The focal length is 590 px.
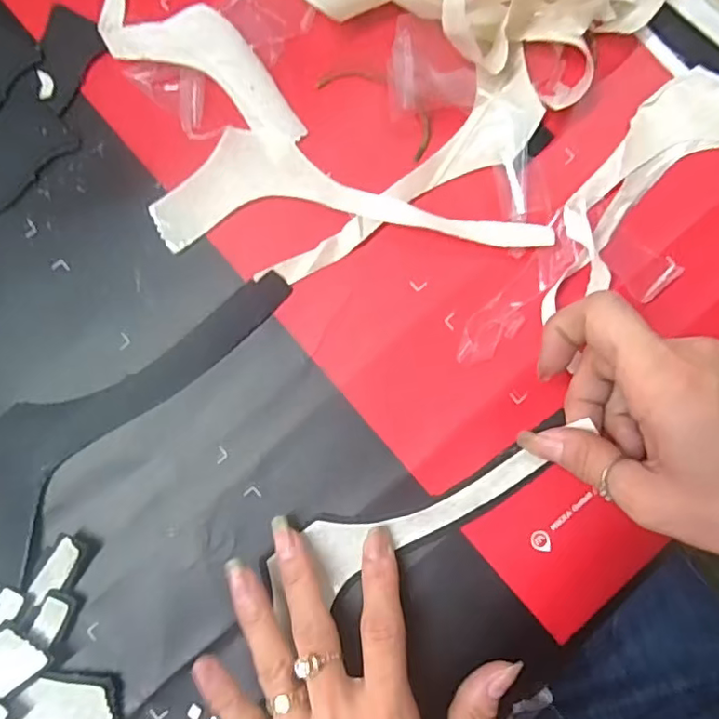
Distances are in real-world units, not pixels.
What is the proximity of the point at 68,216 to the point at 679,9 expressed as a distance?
12.42 inches

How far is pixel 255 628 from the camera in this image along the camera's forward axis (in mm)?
237

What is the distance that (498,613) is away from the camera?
0.259m

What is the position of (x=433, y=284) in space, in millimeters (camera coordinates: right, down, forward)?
(36, -35, 282)

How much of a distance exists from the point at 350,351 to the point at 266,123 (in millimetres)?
115

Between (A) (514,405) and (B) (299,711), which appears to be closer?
(B) (299,711)

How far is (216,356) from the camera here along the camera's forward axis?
282 mm

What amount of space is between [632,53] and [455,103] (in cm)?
9.2

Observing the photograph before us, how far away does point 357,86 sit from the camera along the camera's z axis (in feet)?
0.975

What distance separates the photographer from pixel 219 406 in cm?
28.0

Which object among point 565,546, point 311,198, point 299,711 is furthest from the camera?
point 311,198

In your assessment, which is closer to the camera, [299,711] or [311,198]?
[299,711]

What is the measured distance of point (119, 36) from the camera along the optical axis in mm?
291

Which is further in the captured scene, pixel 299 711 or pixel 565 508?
pixel 565 508

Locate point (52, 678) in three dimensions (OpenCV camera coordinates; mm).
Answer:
(-137, 143, 260)

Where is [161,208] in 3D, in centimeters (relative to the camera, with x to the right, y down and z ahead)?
(-9.2, -6.9, 28.6)

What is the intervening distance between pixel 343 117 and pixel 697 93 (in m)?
0.169

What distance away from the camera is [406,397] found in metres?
0.278

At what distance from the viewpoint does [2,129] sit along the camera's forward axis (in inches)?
11.93

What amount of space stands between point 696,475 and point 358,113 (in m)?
0.221

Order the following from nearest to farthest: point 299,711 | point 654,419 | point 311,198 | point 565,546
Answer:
point 654,419 → point 299,711 → point 565,546 → point 311,198

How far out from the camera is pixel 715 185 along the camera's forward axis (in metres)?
0.279

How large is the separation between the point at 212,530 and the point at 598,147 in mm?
258
